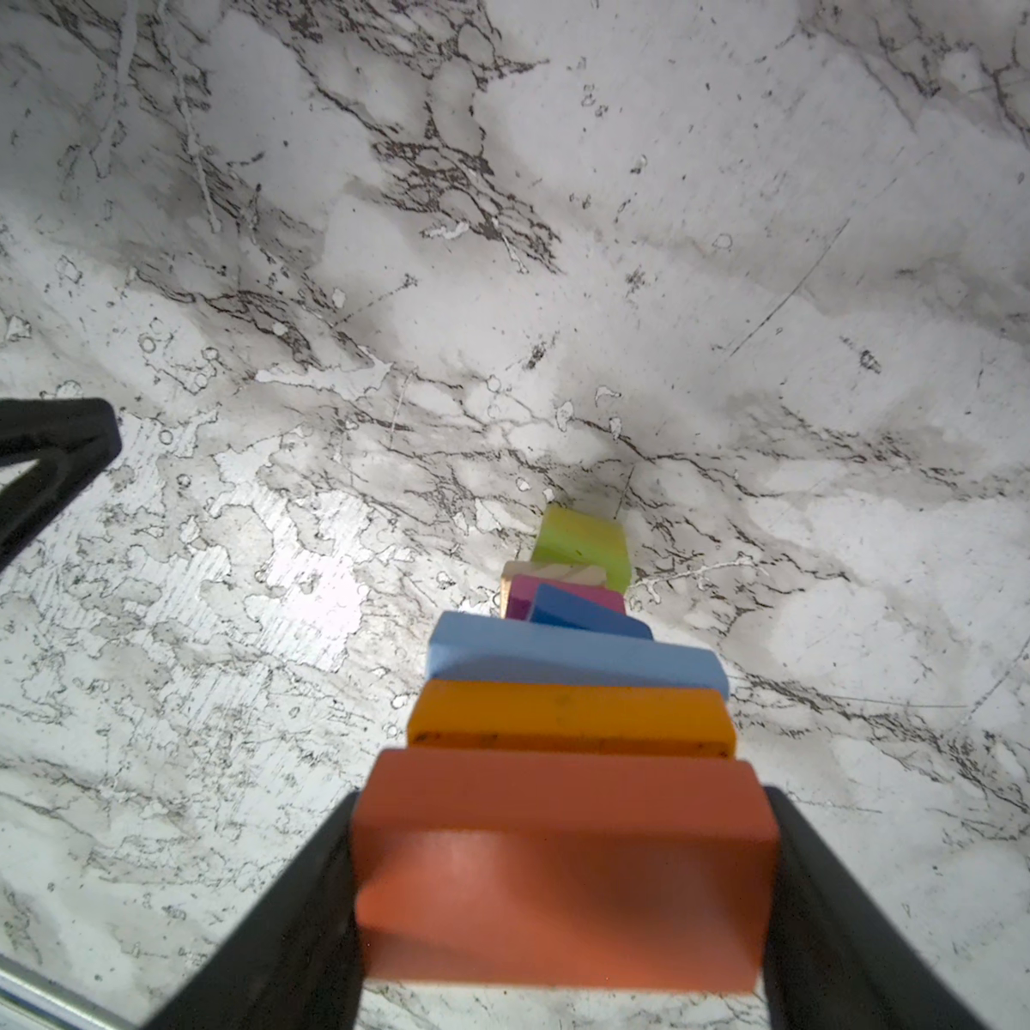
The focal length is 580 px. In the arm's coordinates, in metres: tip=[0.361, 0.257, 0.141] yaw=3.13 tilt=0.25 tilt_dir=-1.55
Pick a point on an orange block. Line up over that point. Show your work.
Orange block: pixel (559, 870)
Where the gripper would land: (561, 823)
Gap right in the picture ≈ 0.000 m
Gap up in the picture ≈ 0.003 m
Picture right, in the arm's axes = (cos(yaw), sin(yaw)) = (cos(3.13), sin(3.13)) = (-1.000, 0.012)
Picture up, in the arm's axes = (-sin(yaw), cos(yaw)) = (-0.012, -1.000)
Move = gap right × picture right + gap up × picture up = 0.000 × (-1.000, 0.012) + 0.003 × (-0.012, -1.000) = (0.000, -0.003) m
Target = tip + move = (0.361, 0.257) + (0.000, -0.003) = (0.361, 0.254) m
Distance to move = √(0.000² + (-0.003)²) = 0.003 m
Lined up before the move (within 0.02 m)? 0.003 < 0.02, so yes
